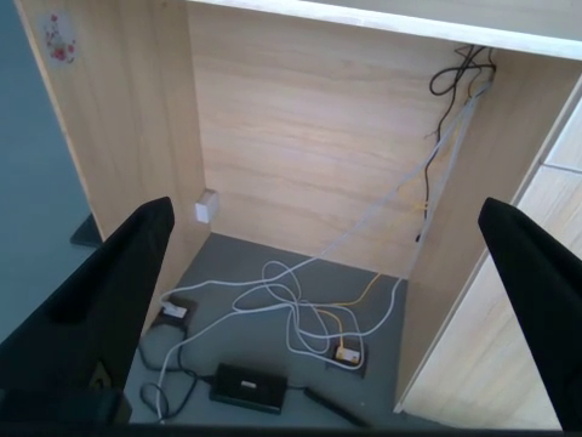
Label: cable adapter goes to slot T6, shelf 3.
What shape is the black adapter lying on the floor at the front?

A long rectangular box

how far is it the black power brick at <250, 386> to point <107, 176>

About 62.8 cm.

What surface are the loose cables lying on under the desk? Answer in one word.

Floor

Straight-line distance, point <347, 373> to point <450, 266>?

About 48.8 cm.

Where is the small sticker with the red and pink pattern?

It is on the upper part of the left wooden side panel.

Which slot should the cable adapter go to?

The cable adapter should go to slot T6.

